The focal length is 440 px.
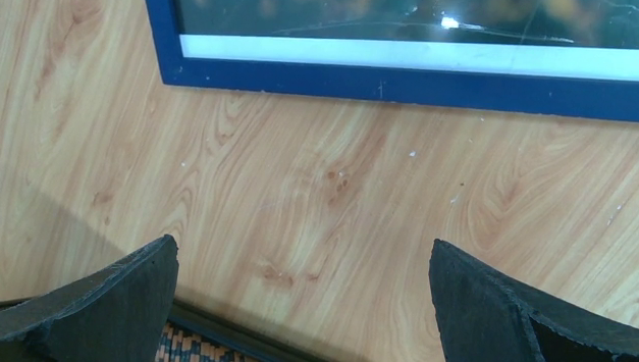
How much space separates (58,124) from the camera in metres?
0.40

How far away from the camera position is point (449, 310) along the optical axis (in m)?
0.13

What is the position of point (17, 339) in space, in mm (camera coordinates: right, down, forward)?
(-47, 24, 65)

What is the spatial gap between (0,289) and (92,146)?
215 mm

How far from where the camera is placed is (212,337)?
0.32m

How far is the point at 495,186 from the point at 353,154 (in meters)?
0.09

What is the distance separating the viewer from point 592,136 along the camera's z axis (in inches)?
10.13

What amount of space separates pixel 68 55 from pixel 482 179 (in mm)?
364

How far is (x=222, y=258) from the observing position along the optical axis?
35.5cm

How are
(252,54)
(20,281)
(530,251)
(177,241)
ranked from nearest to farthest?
(530,251) < (252,54) < (177,241) < (20,281)

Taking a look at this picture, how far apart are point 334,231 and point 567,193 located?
14.9cm

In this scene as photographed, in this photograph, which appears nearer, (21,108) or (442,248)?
(442,248)

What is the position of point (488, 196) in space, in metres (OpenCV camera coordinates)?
(0.106, 0.010, 0.280)

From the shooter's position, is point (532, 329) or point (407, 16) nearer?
point (532, 329)

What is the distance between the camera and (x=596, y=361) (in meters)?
0.07

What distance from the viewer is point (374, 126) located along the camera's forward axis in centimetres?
30.1

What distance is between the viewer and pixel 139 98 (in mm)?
368

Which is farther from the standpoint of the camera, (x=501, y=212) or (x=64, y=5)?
(x=64, y=5)

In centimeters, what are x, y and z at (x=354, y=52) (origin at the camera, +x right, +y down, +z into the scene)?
(2.3, -8.5, 29.7)

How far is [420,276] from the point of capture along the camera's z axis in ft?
0.98

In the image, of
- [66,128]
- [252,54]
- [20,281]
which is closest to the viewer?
[252,54]

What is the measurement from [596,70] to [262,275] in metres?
0.26

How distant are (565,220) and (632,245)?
3.7 cm
